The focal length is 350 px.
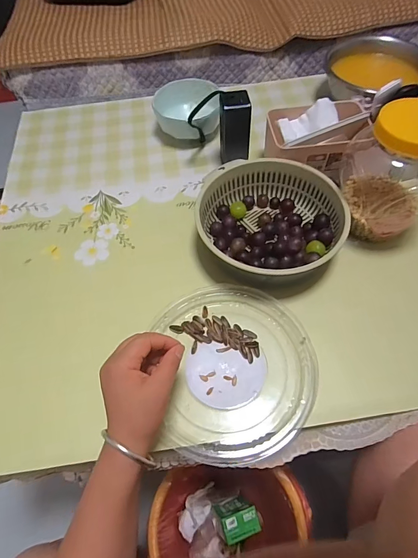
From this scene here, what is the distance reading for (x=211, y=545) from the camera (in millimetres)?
656

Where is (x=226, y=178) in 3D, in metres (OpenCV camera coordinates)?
(0.029, -0.170, 0.581)

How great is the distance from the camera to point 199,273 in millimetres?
559

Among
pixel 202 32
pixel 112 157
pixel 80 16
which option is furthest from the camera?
pixel 80 16

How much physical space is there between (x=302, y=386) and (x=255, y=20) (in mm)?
1232

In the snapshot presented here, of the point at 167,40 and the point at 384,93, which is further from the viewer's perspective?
the point at 167,40

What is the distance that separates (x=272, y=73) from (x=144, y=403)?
1.26 m

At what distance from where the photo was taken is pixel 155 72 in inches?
45.81

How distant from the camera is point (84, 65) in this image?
112.9 cm

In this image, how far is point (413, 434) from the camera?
1.377 ft

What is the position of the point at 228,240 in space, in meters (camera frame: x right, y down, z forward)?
(0.031, -0.063, 0.560)

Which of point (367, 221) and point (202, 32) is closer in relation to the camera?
point (367, 221)

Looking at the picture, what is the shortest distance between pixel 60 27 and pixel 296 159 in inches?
45.32

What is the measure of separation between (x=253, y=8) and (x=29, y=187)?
1.05 meters

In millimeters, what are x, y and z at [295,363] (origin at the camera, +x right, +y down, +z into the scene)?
(117, 115, 469)

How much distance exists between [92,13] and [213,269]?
1247 millimetres

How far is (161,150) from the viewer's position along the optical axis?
71.9cm

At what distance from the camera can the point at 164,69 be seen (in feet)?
3.80

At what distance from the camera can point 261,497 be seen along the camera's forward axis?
0.68 m

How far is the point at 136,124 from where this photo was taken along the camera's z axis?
767 millimetres

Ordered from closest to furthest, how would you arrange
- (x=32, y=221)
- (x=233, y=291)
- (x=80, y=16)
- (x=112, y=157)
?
1. (x=233, y=291)
2. (x=32, y=221)
3. (x=112, y=157)
4. (x=80, y=16)

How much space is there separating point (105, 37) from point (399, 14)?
98.9 cm

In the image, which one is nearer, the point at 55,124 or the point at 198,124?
the point at 198,124
